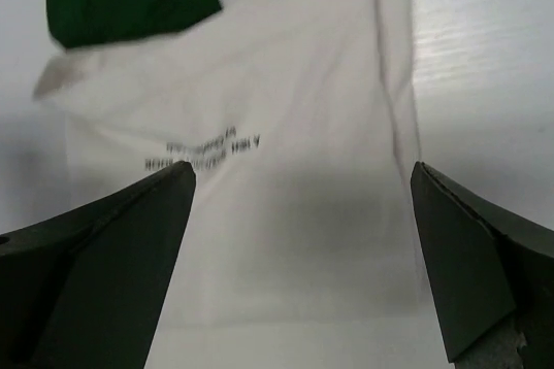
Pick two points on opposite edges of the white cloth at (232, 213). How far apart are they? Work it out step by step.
Actual span ≈ 19.7 cm
Opposite edges: (202, 24), (250, 320)
Span in pixels = √((250 − 202)² + (320 − 24)²) = 300 px
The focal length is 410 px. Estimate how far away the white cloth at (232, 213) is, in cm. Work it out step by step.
Depth = focal length × actual span ÷ span in pixels = 410 × 19.7 ÷ 300 = 26.9 cm
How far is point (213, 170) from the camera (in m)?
0.266
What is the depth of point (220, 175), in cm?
26.5
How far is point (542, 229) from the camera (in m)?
0.088
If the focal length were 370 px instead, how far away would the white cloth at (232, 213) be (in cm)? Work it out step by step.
Depth = focal length × actual span ÷ span in pixels = 370 × 19.7 ÷ 300 = 24.3 cm
